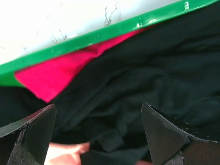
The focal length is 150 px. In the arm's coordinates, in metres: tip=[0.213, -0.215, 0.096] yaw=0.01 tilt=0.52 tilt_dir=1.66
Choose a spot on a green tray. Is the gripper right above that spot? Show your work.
Green tray: pixel (70, 41)
Spot straight below the gripper: (99, 93)
Offset right in the image ≈ -0.027 m
Offset up in the image ≈ 0.063 m
Image right, in the arm's axes = (cos(yaw), sin(yaw)) = (cos(0.01), sin(0.01)) = (1.000, 0.010)
Image up, in the arm's axes = (-sin(yaw), cos(yaw)) = (-0.010, 1.000)
Move = offset right × image right + offset up × image up = -0.027 × (1.000, 0.010) + 0.063 × (-0.010, 1.000) = (-0.028, 0.063) m
New position = tip + move = (0.213, -0.215) + (-0.028, 0.063) = (0.185, -0.152) m
Distance to move = √((-0.028)² + 0.063²) = 0.069 m
Lined up (within 0.02 m)? 0.069 ≥ 0.02, so no
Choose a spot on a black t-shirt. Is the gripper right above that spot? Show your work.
Black t-shirt: pixel (136, 85)
Spot straight below the gripper: (99, 93)
Offset right in the image ≈ 0.044 m
Offset up in the image ≈ 0.011 m
Image right, in the arm's axes = (cos(yaw), sin(yaw)) = (cos(0.01), sin(0.01)) = (1.000, 0.010)
Image up, in the arm's axes = (-sin(yaw), cos(yaw)) = (-0.010, 1.000)
Move = offset right × image right + offset up × image up = 0.044 × (1.000, 0.010) + 0.011 × (-0.010, 1.000) = (0.044, 0.011) m
New position = tip + move = (0.213, -0.215) + (0.044, 0.011) = (0.257, -0.204) m
Distance to move = √(0.044² + 0.011²) = 0.045 m
Lined up (within 0.02 m)? 0.045 ≥ 0.02, so no
